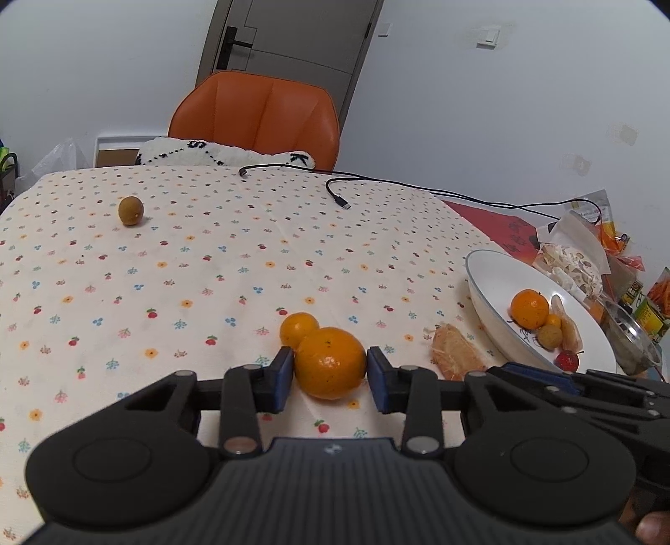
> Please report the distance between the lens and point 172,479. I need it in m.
~0.045 metres
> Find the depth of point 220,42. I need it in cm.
~113.5 centimetres
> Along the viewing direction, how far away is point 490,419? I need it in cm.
~6.5 centimetres
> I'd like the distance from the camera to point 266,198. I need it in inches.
~14.8 inches
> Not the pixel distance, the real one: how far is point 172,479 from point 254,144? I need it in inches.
~36.6 inches
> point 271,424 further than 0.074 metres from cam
yep
